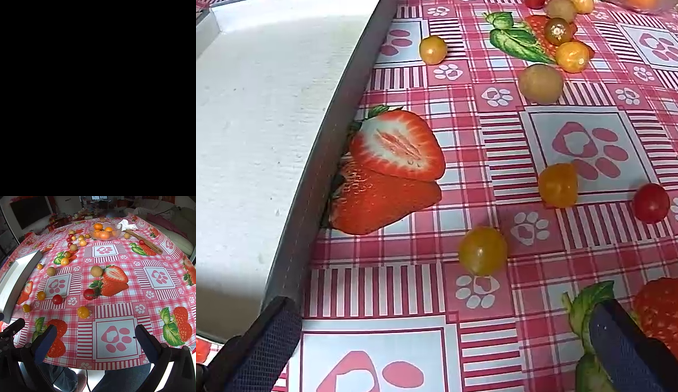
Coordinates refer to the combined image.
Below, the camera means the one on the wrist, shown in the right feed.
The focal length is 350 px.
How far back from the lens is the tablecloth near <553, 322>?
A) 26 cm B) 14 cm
B) 14 cm
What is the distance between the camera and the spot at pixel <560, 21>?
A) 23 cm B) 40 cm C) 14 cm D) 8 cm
A) 23 cm
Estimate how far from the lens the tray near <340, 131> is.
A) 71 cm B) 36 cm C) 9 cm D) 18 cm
D) 18 cm
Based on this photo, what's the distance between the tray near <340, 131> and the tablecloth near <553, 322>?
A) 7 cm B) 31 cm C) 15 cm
C) 15 cm
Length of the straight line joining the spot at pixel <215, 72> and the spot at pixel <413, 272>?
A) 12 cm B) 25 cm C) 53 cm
B) 25 cm
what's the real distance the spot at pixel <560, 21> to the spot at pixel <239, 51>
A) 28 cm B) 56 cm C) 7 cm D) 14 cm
A) 28 cm
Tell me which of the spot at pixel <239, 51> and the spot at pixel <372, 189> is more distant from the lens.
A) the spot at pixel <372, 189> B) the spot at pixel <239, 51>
B) the spot at pixel <239, 51>
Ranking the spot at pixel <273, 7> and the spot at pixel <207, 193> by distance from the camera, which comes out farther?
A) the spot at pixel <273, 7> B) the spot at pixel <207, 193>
A) the spot at pixel <273, 7>
